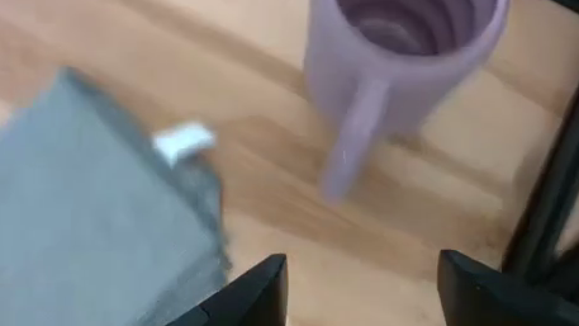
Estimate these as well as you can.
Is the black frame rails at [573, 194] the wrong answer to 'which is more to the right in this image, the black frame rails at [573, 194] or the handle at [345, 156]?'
no
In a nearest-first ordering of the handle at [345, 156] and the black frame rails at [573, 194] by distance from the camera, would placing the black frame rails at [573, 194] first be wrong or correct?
wrong
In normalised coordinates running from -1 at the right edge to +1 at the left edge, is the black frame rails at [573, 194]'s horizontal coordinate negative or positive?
negative
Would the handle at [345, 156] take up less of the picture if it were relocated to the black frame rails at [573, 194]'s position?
yes
